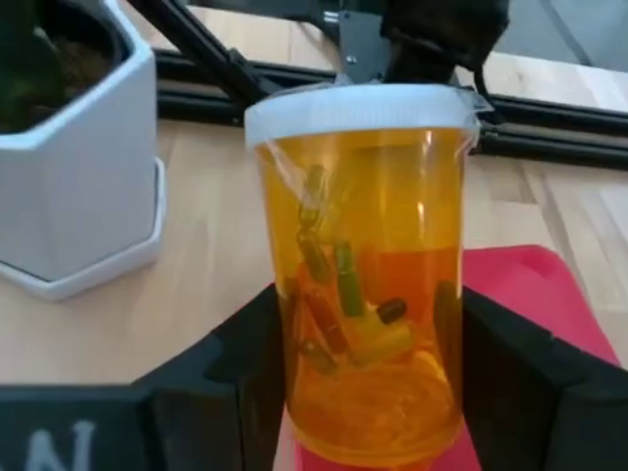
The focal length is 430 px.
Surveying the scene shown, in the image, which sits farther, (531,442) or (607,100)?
(607,100)

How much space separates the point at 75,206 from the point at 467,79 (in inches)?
16.04

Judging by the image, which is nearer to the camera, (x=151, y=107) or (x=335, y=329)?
(x=335, y=329)

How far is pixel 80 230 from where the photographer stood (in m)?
0.23

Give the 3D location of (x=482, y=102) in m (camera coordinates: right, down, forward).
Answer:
(0.167, -0.132, 0.411)

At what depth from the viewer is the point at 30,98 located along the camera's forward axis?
0.19 metres

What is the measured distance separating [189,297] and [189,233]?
5.1 centimetres

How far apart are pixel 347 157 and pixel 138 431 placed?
2.08 inches

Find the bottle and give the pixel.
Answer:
(365, 267)

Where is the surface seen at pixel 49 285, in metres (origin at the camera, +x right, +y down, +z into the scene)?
(-0.155, 0.030, 0.249)

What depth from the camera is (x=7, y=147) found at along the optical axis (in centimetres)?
15.5

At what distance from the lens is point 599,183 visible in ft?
1.35

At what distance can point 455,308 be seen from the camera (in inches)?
3.37

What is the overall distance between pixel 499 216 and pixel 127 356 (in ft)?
1.01

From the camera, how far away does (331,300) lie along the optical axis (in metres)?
0.08

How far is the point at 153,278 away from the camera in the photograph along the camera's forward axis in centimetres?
28.2

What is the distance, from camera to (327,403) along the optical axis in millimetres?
82

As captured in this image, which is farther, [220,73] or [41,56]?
[220,73]
